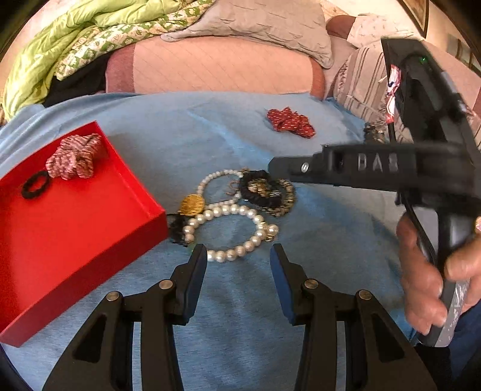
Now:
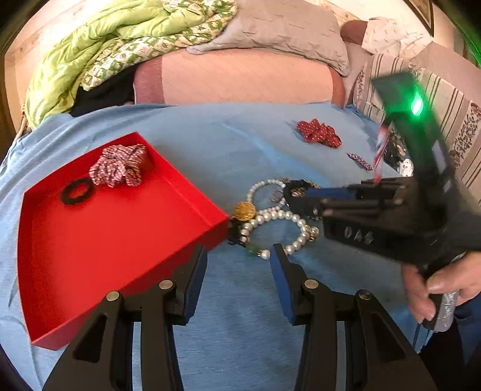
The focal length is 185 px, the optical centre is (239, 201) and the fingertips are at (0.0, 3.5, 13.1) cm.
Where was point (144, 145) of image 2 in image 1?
[100, 134]
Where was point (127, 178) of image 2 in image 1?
[77, 169]
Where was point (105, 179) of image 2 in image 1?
[60, 171]
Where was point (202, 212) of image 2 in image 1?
[145, 205]
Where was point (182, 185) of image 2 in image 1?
[127, 175]
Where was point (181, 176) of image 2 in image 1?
[124, 166]
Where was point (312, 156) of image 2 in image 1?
[279, 146]
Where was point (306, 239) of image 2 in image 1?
[262, 238]
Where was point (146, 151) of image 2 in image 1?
[101, 141]
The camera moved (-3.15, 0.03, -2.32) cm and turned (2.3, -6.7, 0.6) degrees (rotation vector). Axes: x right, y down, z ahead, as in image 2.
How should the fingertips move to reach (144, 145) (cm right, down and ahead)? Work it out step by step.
Match in image 1: (100, 134)
Lens distortion: too large to triangulate
Depth by eye ≈ 24.7 cm
Right of the camera ≈ -14.5 cm
Down from the camera ≈ -8.5 cm
Offset = (right, down, depth) - fingertips = (-14.5, -8.5, 24.7) - (0.0, 3.5, 13.1) = (-14.5, -12.0, 11.6) cm
Between the fingers? no
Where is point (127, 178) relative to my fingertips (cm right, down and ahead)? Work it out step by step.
Match in image 1: (77, 169)
Lens distortion: too large to triangulate
Depth by eye ≈ 19.8 cm
Right of the camera ≈ -13.9 cm
Down from the camera ≈ -2.8 cm
Offset = (right, down, depth) - fingertips = (-13.9, -2.8, 19.8) - (0.0, 3.5, 13.1) = (-13.9, -6.3, 6.7) cm
Between the fingers? no
